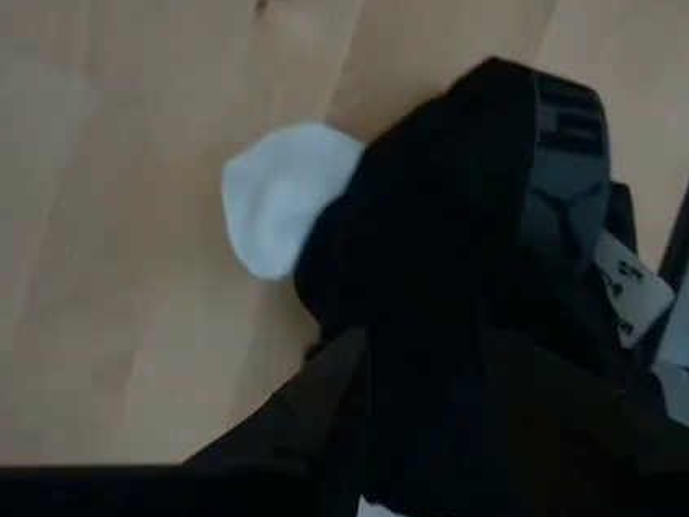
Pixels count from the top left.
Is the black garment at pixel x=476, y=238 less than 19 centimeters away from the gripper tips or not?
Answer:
yes
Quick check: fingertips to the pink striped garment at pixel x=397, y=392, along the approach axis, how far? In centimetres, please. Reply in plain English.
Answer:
I don't see any pink striped garment in this image.
